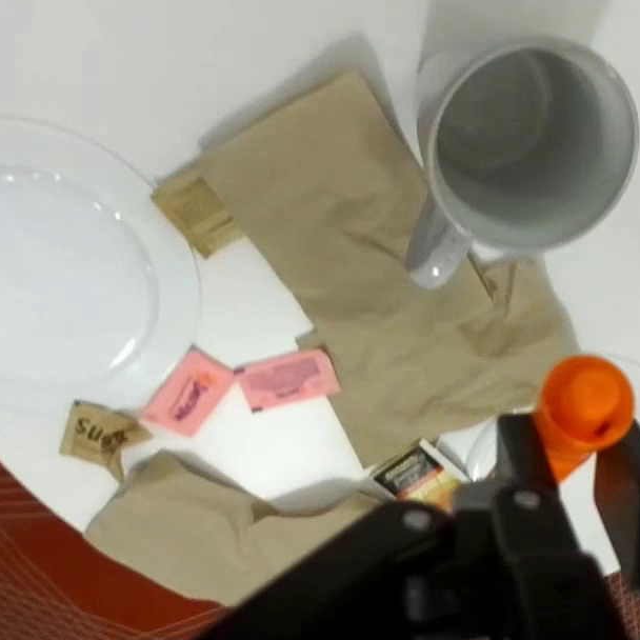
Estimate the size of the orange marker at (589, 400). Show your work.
Actual size ~ 2.1 cm
Edges: (540, 436), (625, 375)
Size in pixels = sqrt((625 - 540)**2 + (436 - 375)**2) = 105 px
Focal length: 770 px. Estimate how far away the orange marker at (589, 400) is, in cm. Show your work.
Distance from the camera = focal length * actual size / size in pixels = 770 * 2.1 / 105 = 15.4 cm
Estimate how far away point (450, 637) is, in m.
0.123
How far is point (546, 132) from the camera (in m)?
0.411
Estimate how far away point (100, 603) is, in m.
0.923
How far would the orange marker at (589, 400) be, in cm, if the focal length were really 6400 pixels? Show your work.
Distance from the camera = focal length * actual size / size in pixels = 6400 * 2.1 / 105 = 128.0 cm
